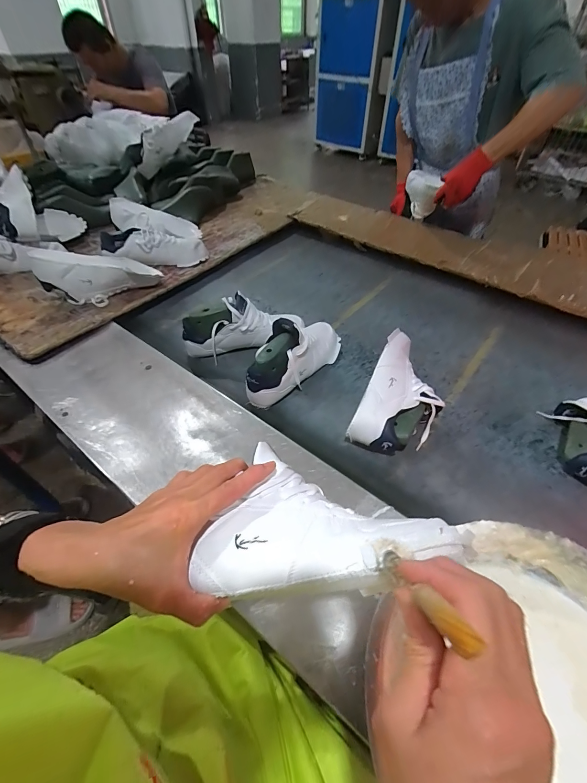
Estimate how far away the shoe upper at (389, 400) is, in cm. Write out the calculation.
Edge pixels: (405, 333), (355, 445)
Physical size ≈ 23.0 cm
Size in the image = √((405 - 355)² + (445 - 333)²) = 123 px
Focal length ≈ 340 px
Depth = focal length × physical size / size in the image = 340 × 23.0 / 123 = 63.6 cm
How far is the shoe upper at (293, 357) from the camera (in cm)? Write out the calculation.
Edge pixels: (245, 390), (333, 328)
Physical size ≈ 22.6 cm
Size in the image = √((333 - 245)² + (390 - 328)²) = 108 px
Depth = focal length × physical size / size in the image = 340 × 22.6 / 108 = 71.1 cm
